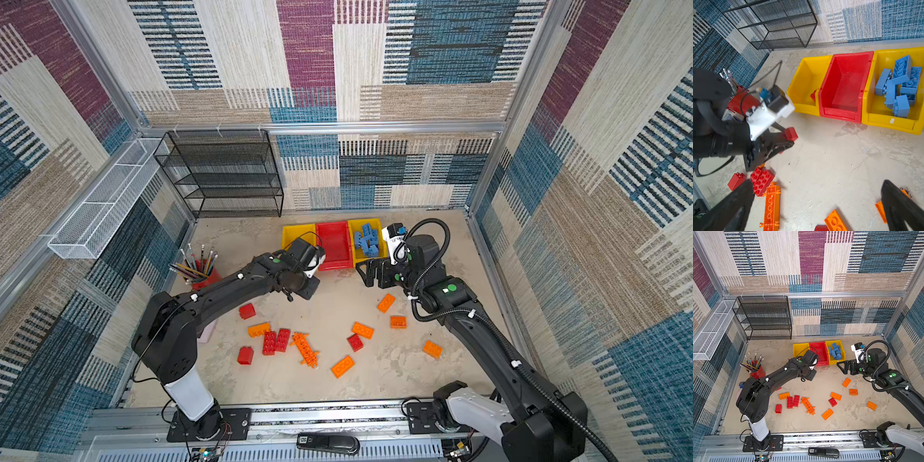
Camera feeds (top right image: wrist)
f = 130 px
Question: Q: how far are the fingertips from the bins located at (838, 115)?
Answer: Approx. 27.8 centimetres

